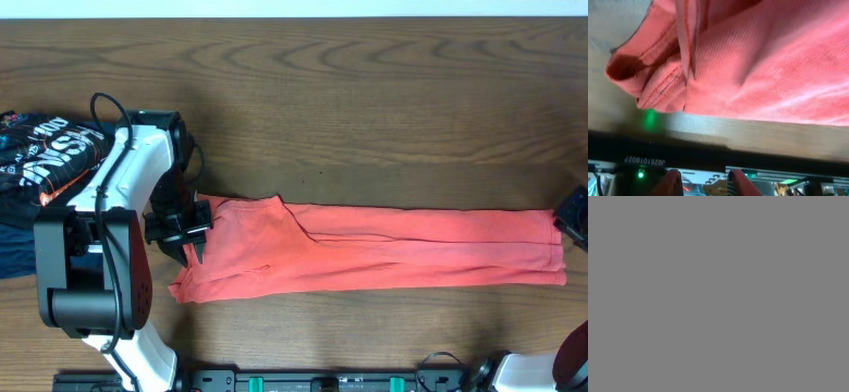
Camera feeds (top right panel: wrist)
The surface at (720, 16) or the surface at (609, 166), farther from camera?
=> the surface at (609, 166)
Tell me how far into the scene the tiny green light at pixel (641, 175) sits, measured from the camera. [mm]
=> 254 mm
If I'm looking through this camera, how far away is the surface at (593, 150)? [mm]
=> 241 mm
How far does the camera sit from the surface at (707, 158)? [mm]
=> 284 mm
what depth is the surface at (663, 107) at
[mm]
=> 150 mm
